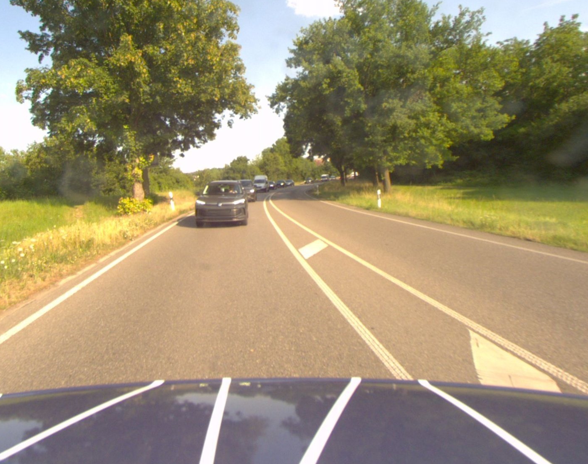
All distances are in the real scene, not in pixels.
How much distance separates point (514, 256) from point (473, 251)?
32.4 inches

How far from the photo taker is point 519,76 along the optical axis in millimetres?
47533

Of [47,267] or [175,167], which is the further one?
[175,167]

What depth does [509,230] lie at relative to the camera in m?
11.6

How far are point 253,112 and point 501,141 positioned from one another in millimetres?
45836

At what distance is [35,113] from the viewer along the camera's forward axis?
742 inches

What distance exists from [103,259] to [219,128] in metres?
14.0

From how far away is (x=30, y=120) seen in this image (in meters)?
18.9

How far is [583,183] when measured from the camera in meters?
33.2

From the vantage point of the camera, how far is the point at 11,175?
2739cm

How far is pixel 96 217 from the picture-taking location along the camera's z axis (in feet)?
53.8

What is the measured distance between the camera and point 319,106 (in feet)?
94.3

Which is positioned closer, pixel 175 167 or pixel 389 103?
pixel 389 103

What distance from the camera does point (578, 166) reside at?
3938cm

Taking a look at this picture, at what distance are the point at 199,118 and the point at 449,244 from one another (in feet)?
47.5

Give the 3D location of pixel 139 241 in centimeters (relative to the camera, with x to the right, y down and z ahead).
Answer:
(-459, 31, 1059)

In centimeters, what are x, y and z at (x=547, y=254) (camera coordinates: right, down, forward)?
(501, 39, 906)

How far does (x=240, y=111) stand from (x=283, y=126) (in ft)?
118

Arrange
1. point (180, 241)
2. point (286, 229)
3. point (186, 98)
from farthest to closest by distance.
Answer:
point (186, 98) > point (286, 229) > point (180, 241)

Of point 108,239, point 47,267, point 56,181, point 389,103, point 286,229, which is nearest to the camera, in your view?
point 47,267

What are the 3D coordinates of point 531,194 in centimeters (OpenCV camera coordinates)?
(1679, -295, 3151)

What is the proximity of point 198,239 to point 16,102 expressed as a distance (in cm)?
1049
